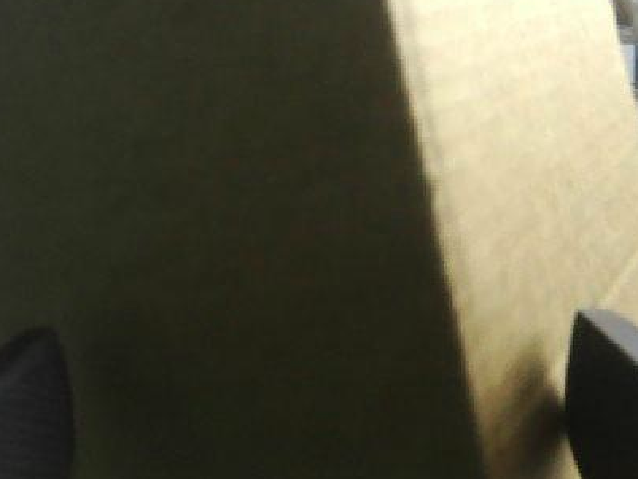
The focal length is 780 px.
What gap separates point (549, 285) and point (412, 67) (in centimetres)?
5.2

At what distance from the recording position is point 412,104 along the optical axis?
0.098 meters

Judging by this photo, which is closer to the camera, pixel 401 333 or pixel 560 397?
pixel 401 333

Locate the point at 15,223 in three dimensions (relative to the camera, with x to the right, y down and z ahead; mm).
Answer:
(-51, -3, 133)

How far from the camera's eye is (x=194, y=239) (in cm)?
11.7

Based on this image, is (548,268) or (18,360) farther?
(548,268)

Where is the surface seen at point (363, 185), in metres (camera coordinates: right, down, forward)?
(0.006, -0.007, 0.104)

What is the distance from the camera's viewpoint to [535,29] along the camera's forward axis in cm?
14.6

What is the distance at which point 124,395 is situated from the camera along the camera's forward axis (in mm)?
132

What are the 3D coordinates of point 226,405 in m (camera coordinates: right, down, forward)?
(-0.014, 0.025, 0.123)

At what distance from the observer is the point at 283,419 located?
0.118 metres

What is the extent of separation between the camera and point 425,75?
0.101 m

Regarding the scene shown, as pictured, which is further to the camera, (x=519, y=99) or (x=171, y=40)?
(x=519, y=99)

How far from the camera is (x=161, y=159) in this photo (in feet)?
0.383

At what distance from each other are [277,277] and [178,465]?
0.039m

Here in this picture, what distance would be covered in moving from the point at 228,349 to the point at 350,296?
0.075ft

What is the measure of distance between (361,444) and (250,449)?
0.063 feet

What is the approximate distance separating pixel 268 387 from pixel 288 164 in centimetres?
3.4

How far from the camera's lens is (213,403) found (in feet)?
0.406

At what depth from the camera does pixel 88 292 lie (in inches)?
5.10

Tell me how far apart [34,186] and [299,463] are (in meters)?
0.061
